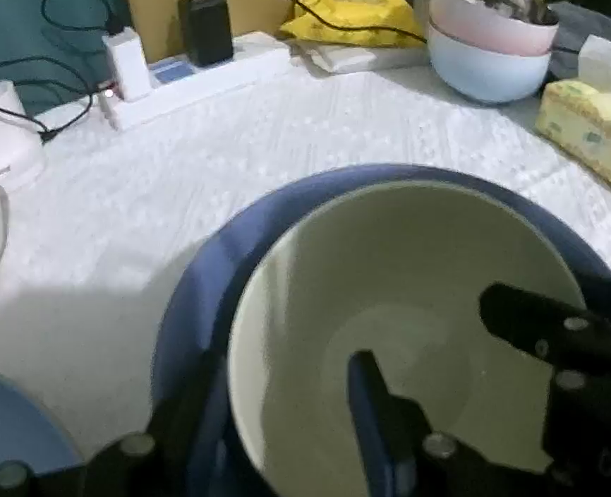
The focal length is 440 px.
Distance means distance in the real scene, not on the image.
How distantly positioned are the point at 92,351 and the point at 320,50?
354 millimetres

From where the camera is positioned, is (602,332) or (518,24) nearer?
(602,332)

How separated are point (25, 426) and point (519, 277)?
0.222 m

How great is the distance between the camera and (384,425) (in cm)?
8.4

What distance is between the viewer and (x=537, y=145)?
0.323 meters

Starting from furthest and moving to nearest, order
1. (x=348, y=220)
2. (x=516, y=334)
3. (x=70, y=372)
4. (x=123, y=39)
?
(x=123, y=39), (x=70, y=372), (x=348, y=220), (x=516, y=334)

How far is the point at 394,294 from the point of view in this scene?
176 millimetres

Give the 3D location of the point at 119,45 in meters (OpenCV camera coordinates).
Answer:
(-0.153, -0.170, 0.308)

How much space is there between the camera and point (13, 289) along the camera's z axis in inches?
9.36

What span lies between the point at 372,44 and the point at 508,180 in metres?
0.209

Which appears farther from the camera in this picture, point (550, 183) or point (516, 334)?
point (550, 183)

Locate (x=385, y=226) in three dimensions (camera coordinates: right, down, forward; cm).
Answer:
(3.0, -0.8, 16.1)

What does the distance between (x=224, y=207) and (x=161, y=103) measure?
154 millimetres

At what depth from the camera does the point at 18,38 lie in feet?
1.033

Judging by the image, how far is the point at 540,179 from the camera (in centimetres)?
29.3

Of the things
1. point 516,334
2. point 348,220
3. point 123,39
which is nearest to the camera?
point 516,334

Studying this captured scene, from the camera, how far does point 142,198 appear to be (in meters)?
0.294

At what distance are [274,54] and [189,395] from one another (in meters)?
0.382

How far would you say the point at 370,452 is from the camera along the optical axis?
0.086 meters

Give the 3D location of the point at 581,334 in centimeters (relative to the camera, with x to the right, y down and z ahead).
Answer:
(6.8, 2.1, 9.0)

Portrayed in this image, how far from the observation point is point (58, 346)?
0.694ft

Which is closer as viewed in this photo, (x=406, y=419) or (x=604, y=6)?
(x=406, y=419)

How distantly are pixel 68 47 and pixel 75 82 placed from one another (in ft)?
0.132
